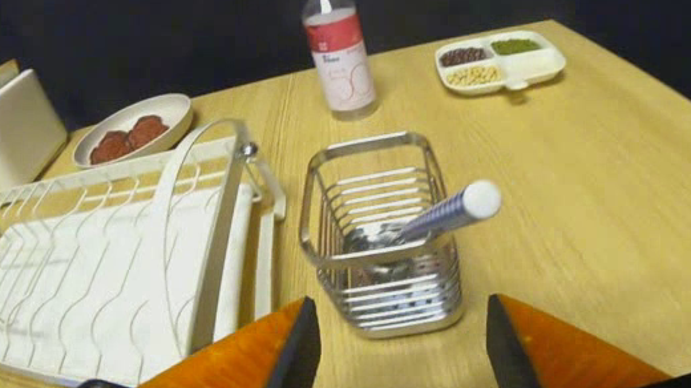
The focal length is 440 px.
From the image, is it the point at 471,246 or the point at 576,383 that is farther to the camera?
the point at 471,246

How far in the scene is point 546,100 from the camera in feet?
1.32

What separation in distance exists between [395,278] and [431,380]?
71 millimetres

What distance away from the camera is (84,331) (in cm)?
27.4

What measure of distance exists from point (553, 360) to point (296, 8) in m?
0.67

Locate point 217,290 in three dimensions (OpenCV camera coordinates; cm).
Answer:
(-6.7, 5.9, 21.8)

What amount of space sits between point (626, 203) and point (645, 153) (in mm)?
72

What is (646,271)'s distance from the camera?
0.712ft

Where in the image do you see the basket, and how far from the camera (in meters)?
(384,259), 0.176 meters

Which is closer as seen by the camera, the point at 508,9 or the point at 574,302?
the point at 574,302

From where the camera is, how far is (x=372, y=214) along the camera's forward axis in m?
0.28

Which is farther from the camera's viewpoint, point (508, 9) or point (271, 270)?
point (508, 9)

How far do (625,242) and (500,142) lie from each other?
161 mm

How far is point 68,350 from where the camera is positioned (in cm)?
26.0

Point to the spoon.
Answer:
(427, 218)

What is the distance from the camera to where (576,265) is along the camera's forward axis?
24.0cm

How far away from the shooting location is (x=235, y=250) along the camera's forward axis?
0.31 meters

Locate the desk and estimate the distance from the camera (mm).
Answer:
(663, 257), 220 mm

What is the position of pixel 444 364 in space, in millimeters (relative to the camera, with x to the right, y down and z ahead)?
(50, 108, 216)

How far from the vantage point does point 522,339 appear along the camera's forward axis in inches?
4.35
